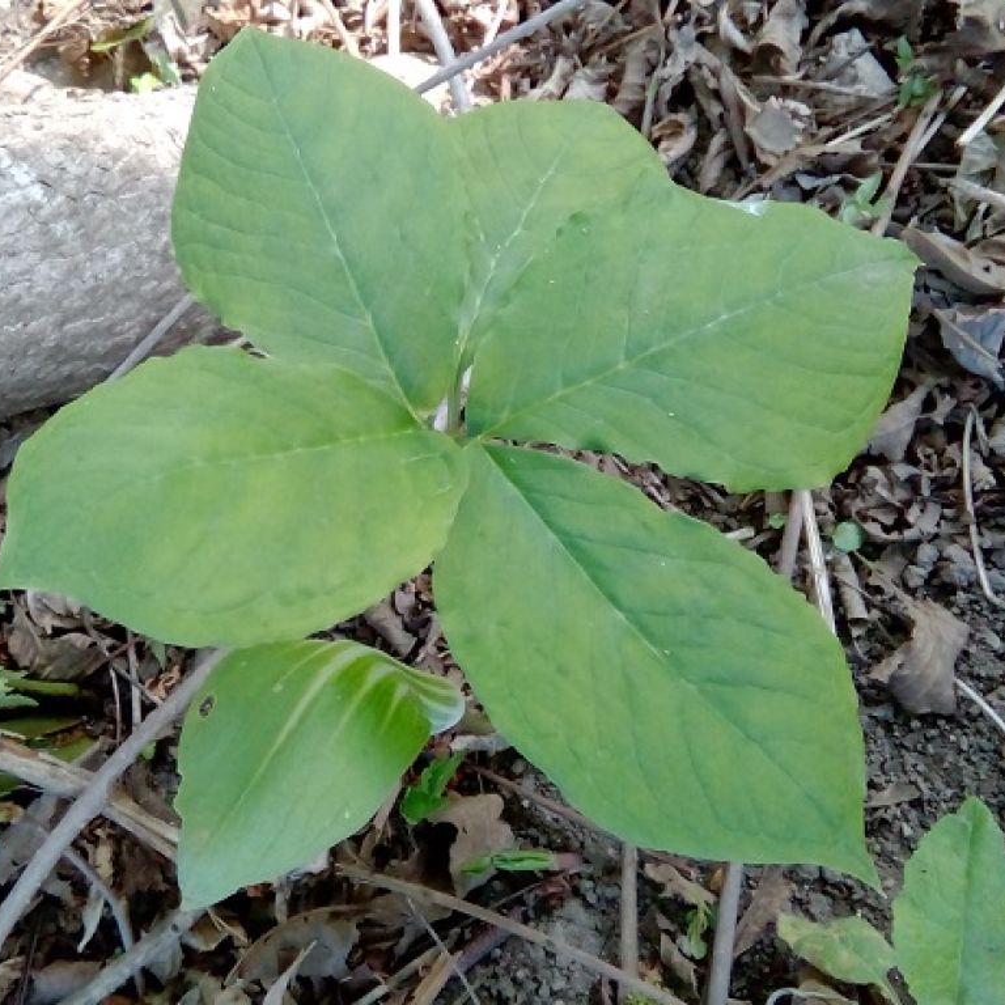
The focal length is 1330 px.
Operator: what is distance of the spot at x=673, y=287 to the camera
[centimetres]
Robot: roughly 41.1 centimetres
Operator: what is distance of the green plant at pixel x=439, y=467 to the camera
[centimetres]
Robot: roughly 40.4 centimetres
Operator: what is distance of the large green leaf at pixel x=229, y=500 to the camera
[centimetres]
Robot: roughly 37.7 centimetres
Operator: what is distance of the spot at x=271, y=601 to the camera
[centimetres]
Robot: roughly 37.2 centimetres
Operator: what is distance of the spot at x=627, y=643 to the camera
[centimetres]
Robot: roughly 38.8 centimetres
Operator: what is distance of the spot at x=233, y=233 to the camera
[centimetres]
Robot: roughly 43.9 centimetres
